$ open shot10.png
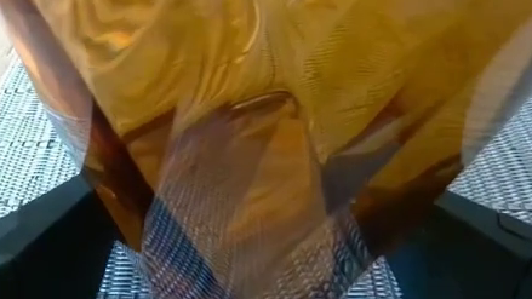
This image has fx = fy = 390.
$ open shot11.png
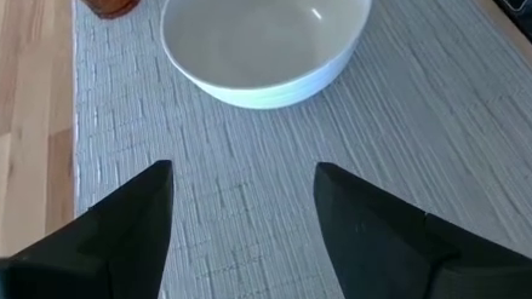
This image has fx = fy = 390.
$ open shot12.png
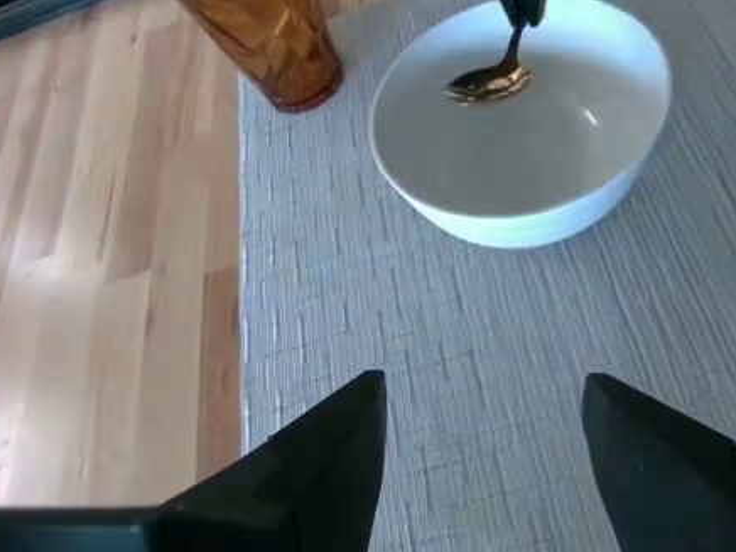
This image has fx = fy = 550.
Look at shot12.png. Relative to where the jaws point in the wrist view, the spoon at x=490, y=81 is 0.071 m up.
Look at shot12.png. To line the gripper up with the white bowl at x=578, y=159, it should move 0.071 m right and 0.026 m up.
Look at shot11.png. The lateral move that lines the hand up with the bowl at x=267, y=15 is 0.036 m right.
